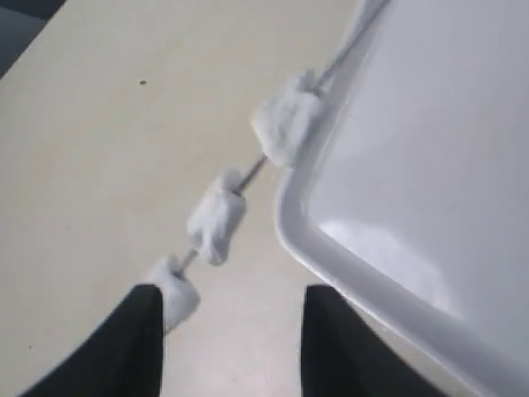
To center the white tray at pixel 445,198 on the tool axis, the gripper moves 0.100 m right and 0.033 m down.
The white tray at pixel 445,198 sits 0.179 m from the gripper's fingertips.
